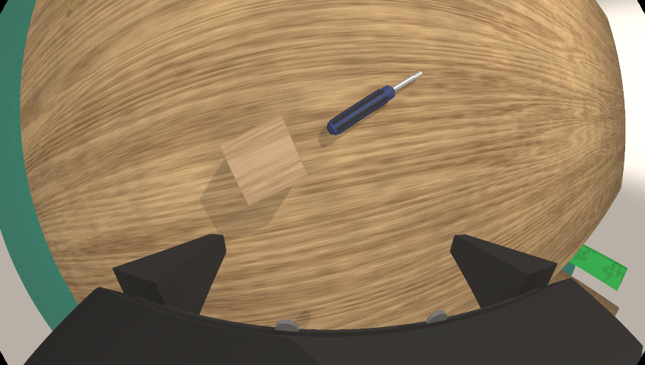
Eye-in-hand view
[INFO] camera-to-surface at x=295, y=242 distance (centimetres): 19.0
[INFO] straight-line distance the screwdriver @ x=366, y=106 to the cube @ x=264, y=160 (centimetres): 8.6
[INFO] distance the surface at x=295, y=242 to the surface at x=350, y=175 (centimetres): 7.4
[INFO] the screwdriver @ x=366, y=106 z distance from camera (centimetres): 16.1
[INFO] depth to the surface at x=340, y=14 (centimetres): 15.2
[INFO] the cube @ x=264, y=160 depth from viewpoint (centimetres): 13.1
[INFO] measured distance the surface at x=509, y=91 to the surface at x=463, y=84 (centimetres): 8.2
